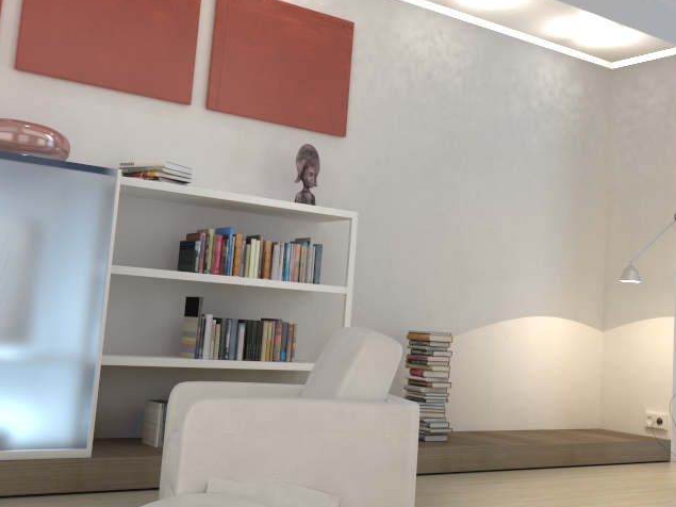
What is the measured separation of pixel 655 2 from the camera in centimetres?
710

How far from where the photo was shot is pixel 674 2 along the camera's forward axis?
7.23 m

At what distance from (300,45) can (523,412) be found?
3225 mm

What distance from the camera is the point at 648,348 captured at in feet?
23.9

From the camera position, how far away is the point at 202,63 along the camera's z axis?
19.0ft

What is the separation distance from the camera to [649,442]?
689 centimetres

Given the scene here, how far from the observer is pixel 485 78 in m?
7.05

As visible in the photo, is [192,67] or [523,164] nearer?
[192,67]

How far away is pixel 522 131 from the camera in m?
7.24

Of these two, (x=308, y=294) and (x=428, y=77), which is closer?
(x=308, y=294)

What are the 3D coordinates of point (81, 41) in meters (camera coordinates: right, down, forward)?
(-1.43, -1.19, 5.34)

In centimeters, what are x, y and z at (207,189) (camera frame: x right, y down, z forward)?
(-79, -39, 578)

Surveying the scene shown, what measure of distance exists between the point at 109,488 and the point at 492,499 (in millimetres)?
1951

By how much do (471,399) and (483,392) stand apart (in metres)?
0.13

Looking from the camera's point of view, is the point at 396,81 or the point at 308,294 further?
the point at 396,81

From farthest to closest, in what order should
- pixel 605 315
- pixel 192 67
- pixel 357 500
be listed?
pixel 605 315, pixel 192 67, pixel 357 500

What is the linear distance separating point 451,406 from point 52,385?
10.2 feet

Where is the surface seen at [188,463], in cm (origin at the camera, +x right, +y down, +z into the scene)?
(-52, 74, 344)

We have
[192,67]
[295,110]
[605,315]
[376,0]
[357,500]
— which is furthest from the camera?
[605,315]

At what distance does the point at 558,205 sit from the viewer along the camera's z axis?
744cm

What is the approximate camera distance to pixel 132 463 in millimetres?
4761

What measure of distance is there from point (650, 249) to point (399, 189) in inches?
87.9

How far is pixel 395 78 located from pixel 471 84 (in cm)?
71
